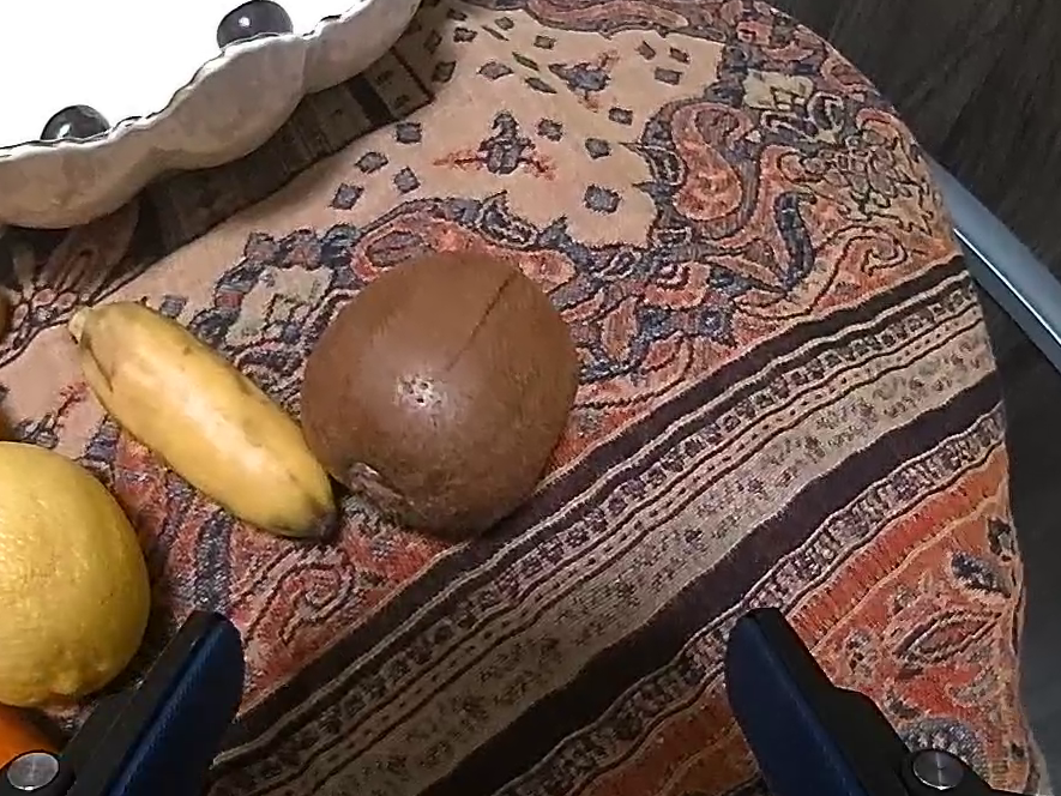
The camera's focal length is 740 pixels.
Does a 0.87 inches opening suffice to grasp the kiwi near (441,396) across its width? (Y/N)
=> N
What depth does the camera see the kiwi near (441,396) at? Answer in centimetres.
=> Approximately 14.0 centimetres.
